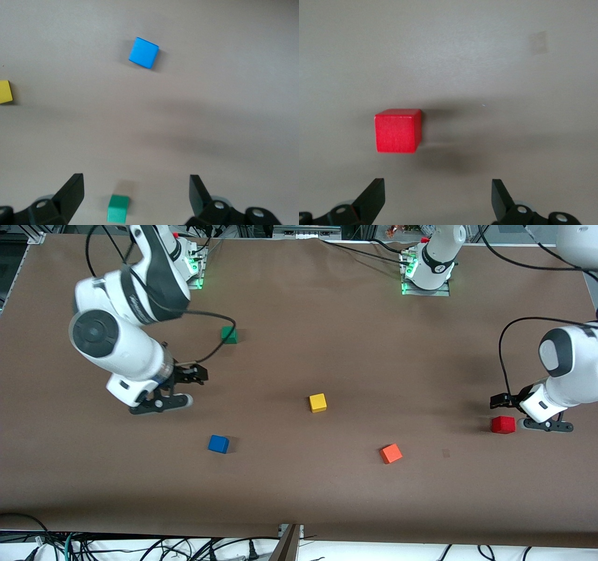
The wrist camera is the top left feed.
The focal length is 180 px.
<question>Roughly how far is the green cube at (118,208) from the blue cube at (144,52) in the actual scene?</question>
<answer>15.5 inches.</answer>
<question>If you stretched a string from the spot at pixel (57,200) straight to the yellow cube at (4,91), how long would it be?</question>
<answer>17.0 inches.</answer>
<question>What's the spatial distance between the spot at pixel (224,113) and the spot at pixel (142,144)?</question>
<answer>8.8 inches.</answer>
